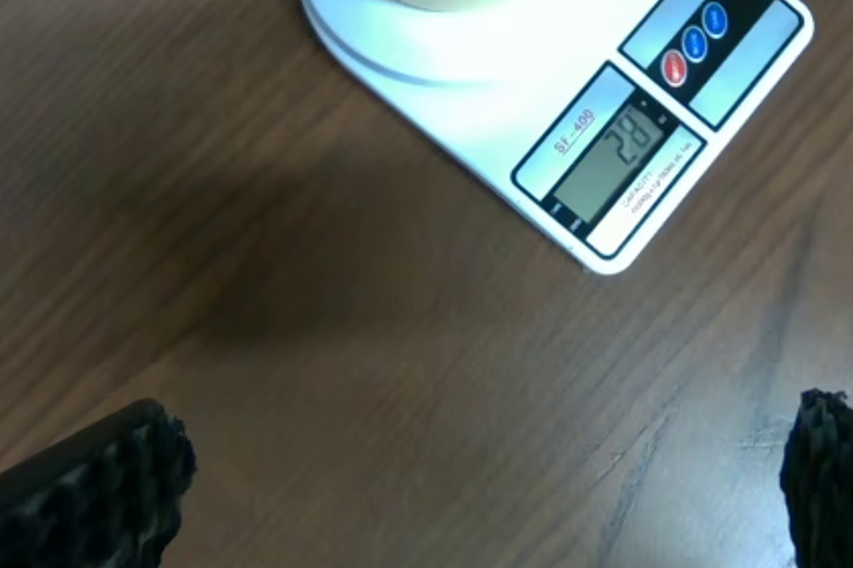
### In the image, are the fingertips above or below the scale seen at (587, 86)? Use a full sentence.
In the image, the fingertips are below the scale seen at (587, 86).

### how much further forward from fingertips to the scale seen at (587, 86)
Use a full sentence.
The approach-axis offset between the TCP and the scale is 204 mm.

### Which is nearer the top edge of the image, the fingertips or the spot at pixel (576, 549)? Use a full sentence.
The fingertips are nearer the top of the image than the spot at pixel (576, 549).

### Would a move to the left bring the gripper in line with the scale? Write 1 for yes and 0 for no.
0

